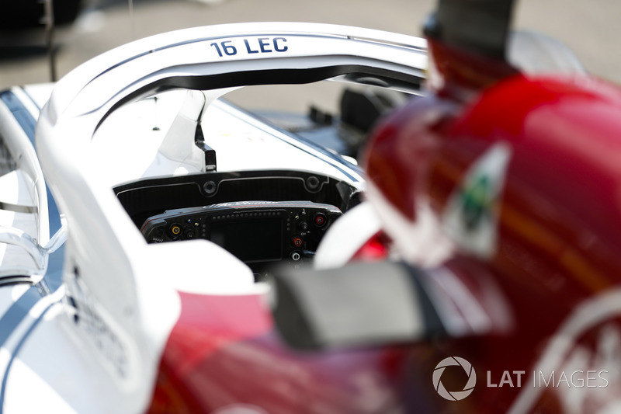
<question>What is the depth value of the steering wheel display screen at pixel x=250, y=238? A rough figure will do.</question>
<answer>It's about 1.57 m away.</answer>
